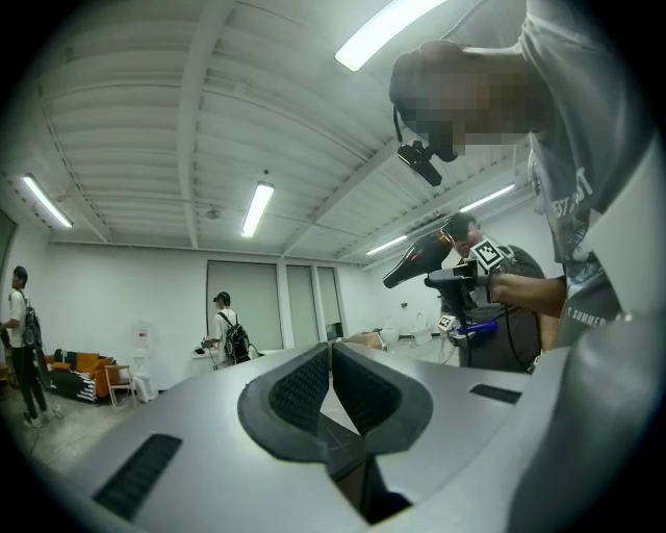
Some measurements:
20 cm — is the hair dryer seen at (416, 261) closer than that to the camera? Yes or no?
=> No
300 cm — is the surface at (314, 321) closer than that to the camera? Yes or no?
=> No
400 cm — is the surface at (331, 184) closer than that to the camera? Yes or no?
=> Yes
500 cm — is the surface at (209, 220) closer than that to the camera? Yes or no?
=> Yes
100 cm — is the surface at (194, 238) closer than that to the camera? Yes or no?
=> No
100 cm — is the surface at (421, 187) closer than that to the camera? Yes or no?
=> No
